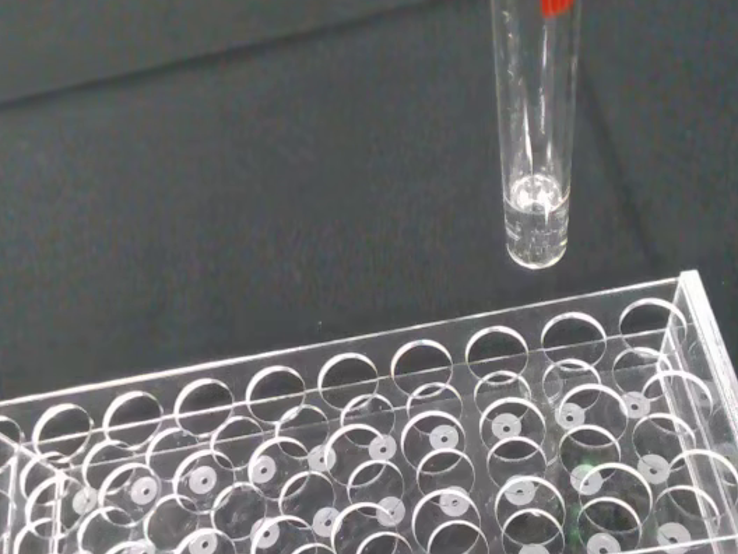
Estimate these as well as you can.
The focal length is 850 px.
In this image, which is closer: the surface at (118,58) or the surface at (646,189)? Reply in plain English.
Out of the surface at (118,58) and the surface at (646,189), closest to the camera is the surface at (646,189).

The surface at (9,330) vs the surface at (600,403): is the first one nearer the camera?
No

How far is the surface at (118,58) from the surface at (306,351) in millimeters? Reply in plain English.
The surface at (306,351) lies at a distance from the surface at (118,58) of about 220mm.

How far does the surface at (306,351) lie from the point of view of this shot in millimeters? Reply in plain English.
Relative to the camera, the surface at (306,351) sits at a depth of 351mm.

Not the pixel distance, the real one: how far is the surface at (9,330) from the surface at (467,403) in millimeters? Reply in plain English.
Measured point to point, the surface at (9,330) and the surface at (467,403) are 211mm apart.

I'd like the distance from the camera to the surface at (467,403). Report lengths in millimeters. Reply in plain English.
Seen from the camera, the surface at (467,403) lies at a depth of 327mm.

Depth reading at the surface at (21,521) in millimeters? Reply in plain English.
The surface at (21,521) sits 328mm from the camera.

